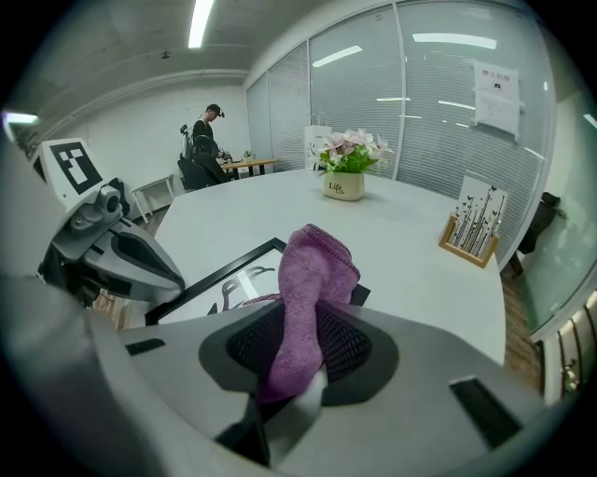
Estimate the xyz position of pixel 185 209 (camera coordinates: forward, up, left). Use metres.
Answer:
(0.392, 0.085, 0.386)

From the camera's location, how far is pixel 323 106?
52.00 inches

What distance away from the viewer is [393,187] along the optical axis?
541 mm

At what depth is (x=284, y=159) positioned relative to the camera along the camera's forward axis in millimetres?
2358

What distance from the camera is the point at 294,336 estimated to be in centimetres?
9.4

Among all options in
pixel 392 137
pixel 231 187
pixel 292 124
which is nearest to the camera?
pixel 231 187

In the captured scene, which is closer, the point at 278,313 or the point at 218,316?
the point at 218,316

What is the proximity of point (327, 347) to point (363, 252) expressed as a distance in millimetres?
151

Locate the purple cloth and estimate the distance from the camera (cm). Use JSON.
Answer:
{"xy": [315, 271], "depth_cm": 11.8}

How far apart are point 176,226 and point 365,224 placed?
442 mm

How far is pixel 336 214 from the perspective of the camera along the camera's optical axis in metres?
0.311

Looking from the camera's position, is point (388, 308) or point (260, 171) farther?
point (260, 171)

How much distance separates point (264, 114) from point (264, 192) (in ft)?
9.802

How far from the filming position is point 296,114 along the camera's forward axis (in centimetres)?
173.0

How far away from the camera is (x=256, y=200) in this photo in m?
0.404

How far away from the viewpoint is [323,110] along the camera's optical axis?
4.419 feet

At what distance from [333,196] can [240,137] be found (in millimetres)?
3739

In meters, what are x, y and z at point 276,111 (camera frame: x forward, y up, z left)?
(2.015, 2.184, 0.426)
